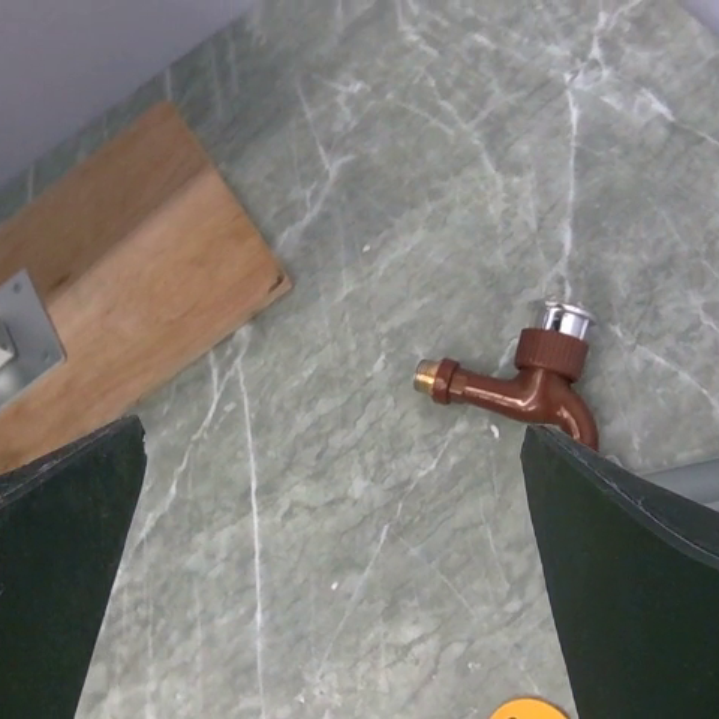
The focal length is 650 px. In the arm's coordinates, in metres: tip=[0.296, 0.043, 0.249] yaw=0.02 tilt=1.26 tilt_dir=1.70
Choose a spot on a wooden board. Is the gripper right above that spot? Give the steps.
Wooden board: pixel (138, 246)
Going straight down, the gripper lands at: (490, 536)
Gap right in the image ≈ -0.245 m
Gap up in the image ≈ 0.219 m
Image right, in the arm's axes = (cos(yaw), sin(yaw)) = (cos(0.02), sin(0.02)) = (1.000, 0.020)
Image up, in the arm's axes = (-sin(yaw), cos(yaw)) = (-0.020, 1.000)
Move = gap right · image right + gap up · image up = -0.245 · (1.000, 0.020) + 0.219 · (-0.020, 1.000) = (-0.249, 0.214) m
New position = tip + move = (0.296, 0.043) + (-0.249, 0.214) = (0.047, 0.257) m
Distance to move = √((-0.249)² + 0.214²) = 0.328 m
Lined up (within 0.02 m)? 0.328 ≥ 0.02, so no
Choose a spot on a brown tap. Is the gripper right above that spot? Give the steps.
Brown tap: pixel (535, 397)
Going straight down, the gripper lands at: (490, 536)
Gap right in the image ≈ 0.033 m
Gap up in the image ≈ 0.069 m
Image right, in the arm's axes = (cos(yaw), sin(yaw)) = (cos(0.02), sin(0.02)) = (1.000, 0.020)
Image up, in the arm's axes = (-sin(yaw), cos(yaw)) = (-0.020, 1.000)
Move = gap right · image right + gap up · image up = 0.033 · (1.000, 0.020) + 0.069 · (-0.020, 1.000) = (0.032, 0.070) m
New position = tip + move = (0.296, 0.043) + (0.032, 0.070) = (0.328, 0.113) m
Distance to move = √(0.032² + 0.070²) = 0.077 m
Lined up (within 0.02 m)? 0.077 ≥ 0.02, so no
